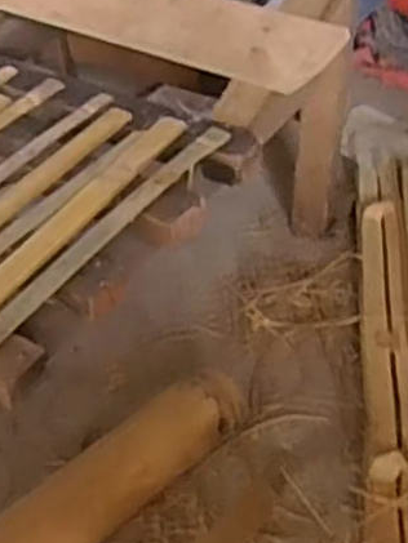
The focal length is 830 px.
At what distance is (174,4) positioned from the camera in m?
1.14

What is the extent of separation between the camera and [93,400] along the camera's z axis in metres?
1.14

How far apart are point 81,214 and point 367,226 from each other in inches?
23.16

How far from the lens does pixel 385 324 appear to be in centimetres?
119.8

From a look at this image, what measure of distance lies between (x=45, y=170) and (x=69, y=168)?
0.090 ft

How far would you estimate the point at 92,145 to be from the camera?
3.305 feet

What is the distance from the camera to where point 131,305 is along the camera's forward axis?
1249mm

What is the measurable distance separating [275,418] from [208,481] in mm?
135

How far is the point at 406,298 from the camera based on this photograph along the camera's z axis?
123.1 centimetres

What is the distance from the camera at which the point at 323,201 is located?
4.403ft

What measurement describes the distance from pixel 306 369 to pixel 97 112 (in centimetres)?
45.8

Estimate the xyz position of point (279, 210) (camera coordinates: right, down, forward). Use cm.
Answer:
(12.8, -10.4, 142.6)

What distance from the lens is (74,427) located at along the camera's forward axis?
43.96 inches

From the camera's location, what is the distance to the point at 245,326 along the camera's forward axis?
1227 mm

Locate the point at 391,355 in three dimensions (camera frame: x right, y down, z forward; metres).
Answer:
(0.258, 0.116, 1.156)

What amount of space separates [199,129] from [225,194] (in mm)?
417

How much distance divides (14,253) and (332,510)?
0.48 meters

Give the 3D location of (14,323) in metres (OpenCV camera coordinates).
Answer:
(-0.184, 0.050, 0.796)
